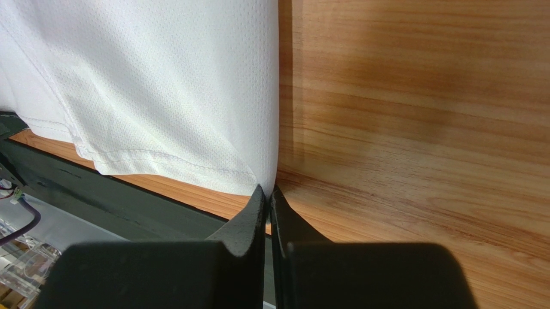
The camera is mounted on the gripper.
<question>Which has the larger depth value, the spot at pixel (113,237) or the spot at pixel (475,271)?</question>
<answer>the spot at pixel (113,237)</answer>
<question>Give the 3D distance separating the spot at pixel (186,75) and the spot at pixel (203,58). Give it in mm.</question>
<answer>15 mm</answer>
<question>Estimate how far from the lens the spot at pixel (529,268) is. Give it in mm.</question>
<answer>114 mm</answer>
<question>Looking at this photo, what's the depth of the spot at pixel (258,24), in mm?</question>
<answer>90 mm</answer>
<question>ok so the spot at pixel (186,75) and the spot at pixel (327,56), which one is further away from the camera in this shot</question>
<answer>the spot at pixel (186,75)</answer>
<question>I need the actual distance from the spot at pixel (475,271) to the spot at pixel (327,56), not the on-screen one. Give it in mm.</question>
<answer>123 mm</answer>
